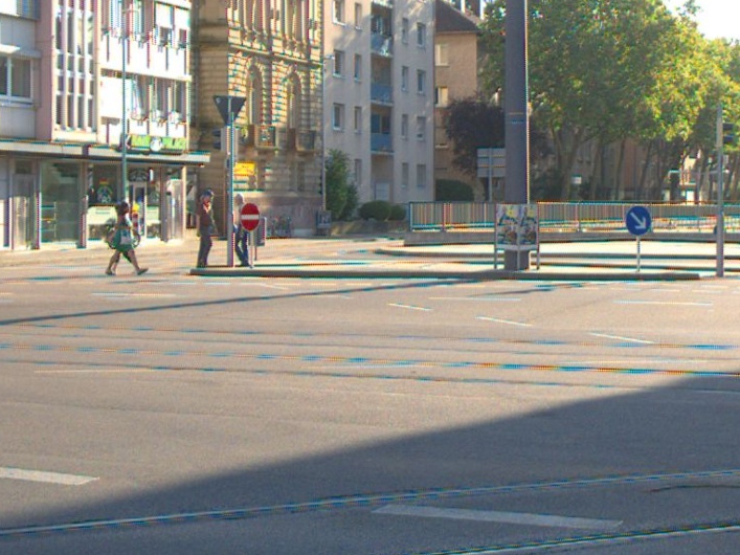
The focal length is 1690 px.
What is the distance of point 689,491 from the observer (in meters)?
9.07

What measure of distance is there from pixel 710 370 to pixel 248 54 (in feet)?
212

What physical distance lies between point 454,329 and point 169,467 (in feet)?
37.3

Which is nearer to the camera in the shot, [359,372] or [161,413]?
[161,413]

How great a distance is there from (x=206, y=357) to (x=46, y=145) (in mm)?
43745

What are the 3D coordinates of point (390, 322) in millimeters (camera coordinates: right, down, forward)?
(276, 547, 22216)

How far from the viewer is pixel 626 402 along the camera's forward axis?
12.9 meters

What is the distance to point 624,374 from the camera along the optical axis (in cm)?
1537

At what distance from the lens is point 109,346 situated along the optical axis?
1871cm

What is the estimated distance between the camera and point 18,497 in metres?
8.78

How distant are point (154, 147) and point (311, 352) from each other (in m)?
50.0

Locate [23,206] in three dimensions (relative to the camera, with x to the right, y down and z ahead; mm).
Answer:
(-12351, -2423, 60431)

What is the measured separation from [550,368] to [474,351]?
6.70 feet

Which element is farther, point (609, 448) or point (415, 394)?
point (415, 394)

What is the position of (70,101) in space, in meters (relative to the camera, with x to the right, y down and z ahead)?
(-11.41, -6.41, 64.36)

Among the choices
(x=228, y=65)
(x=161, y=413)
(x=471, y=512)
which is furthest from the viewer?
(x=228, y=65)

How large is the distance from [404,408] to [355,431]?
4.25 feet

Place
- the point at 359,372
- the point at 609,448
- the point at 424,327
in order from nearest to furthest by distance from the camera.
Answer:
the point at 609,448 < the point at 359,372 < the point at 424,327

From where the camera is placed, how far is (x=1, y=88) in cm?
6158

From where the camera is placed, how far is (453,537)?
777 cm

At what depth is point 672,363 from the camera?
53.7 feet

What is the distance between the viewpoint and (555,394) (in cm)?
1337

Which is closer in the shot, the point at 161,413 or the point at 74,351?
the point at 161,413
